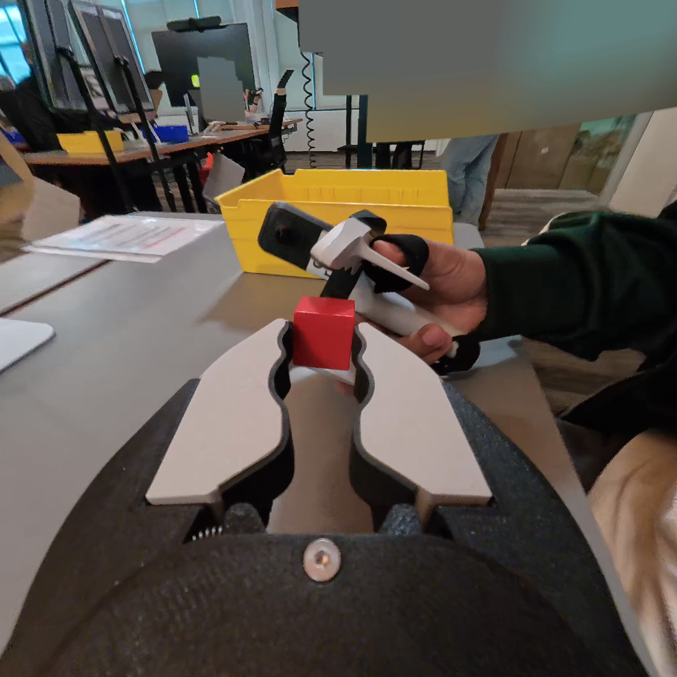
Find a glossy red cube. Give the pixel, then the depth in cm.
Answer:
(323,338), 13.0 cm

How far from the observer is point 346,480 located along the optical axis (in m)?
0.200

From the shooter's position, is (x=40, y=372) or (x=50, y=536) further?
(x=40, y=372)

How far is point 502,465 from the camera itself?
6.9 centimetres

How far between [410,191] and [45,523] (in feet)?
1.843

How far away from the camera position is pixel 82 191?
203.6 cm

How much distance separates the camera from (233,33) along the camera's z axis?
4.676 meters

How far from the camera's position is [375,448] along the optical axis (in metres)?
0.072

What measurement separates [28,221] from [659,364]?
9.994 ft

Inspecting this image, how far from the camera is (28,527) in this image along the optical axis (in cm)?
17.5

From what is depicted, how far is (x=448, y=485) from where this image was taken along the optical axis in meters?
0.065

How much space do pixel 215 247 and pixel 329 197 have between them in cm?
21.4

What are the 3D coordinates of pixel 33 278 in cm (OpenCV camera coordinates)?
(-44.8, -8.7, 45.0)

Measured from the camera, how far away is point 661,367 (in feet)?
0.814

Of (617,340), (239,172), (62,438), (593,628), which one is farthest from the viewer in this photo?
(239,172)

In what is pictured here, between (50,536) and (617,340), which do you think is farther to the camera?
(617,340)

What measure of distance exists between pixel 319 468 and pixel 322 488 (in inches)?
0.56

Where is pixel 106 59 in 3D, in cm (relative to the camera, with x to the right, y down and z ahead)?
(-86.8, -104.4, 117.5)
